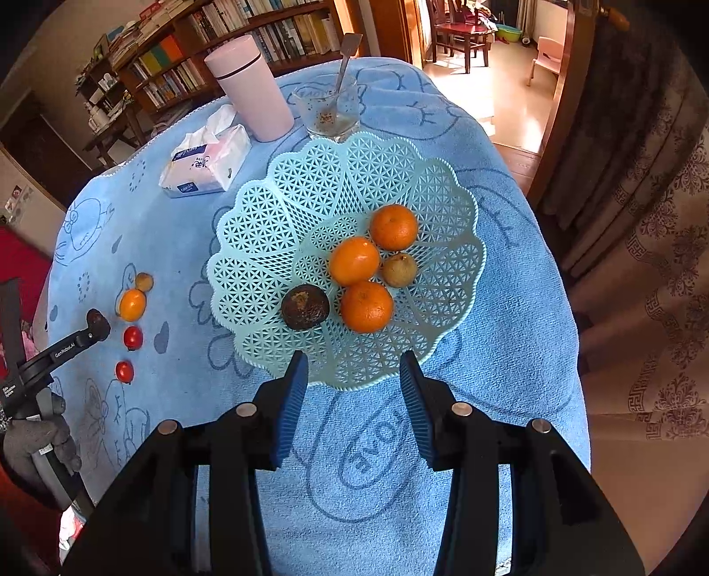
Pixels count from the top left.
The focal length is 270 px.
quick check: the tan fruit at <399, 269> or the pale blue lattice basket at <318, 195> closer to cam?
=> the tan fruit
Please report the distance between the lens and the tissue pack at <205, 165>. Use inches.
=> 10.9 inches
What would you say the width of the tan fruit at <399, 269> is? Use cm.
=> 2.8 centimeters
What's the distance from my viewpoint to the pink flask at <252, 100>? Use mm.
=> 267 millimeters
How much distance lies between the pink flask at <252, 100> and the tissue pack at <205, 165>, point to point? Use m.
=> 0.102 meters
